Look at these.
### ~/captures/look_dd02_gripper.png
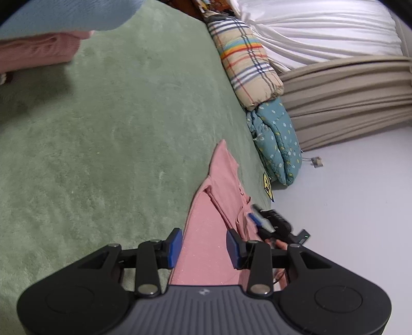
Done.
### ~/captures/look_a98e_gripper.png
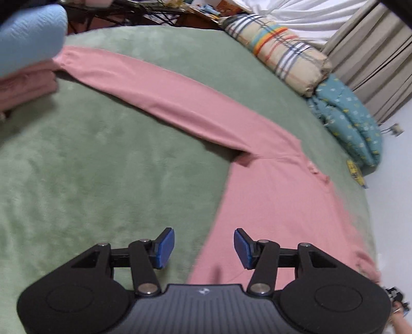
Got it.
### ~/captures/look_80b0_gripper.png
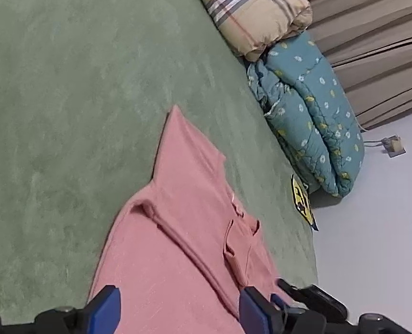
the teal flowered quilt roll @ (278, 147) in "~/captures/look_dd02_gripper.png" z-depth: 137.2 cm
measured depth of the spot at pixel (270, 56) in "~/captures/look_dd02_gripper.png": 128.0 cm
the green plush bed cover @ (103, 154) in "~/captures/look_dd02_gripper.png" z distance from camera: 19.4 cm
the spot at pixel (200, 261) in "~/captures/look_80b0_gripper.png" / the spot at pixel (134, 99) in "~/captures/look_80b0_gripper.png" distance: 21.8 cm
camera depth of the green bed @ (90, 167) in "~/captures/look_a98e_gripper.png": 18.8 cm
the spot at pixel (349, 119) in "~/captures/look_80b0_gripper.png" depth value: 151.9 cm
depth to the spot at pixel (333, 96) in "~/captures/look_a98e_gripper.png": 97.0 cm
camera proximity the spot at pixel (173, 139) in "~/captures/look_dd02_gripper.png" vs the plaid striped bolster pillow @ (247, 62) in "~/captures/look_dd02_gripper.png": the spot at pixel (173, 139) in "~/captures/look_dd02_gripper.png"
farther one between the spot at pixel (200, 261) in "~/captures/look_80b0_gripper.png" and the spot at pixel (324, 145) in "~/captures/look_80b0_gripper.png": the spot at pixel (324, 145) in "~/captures/look_80b0_gripper.png"
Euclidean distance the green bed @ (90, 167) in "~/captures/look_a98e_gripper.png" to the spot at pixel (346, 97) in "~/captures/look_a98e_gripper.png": 147.8 cm
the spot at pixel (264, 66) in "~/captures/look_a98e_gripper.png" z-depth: 92.5 cm
